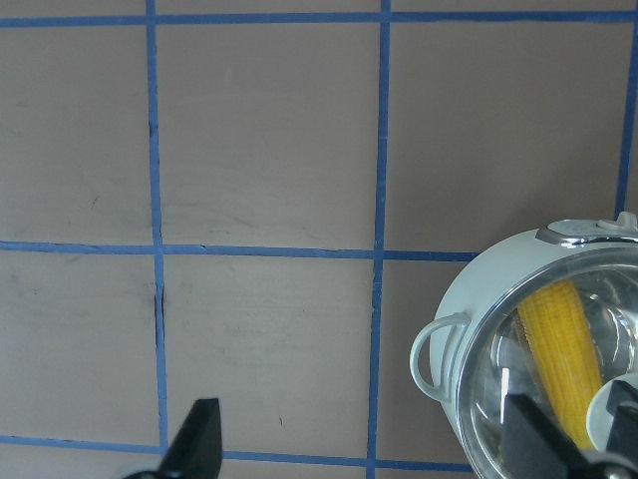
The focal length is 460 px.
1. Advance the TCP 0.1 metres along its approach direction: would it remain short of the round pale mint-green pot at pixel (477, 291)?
yep
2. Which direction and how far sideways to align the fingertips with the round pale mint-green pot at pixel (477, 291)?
right 11.7 centimetres
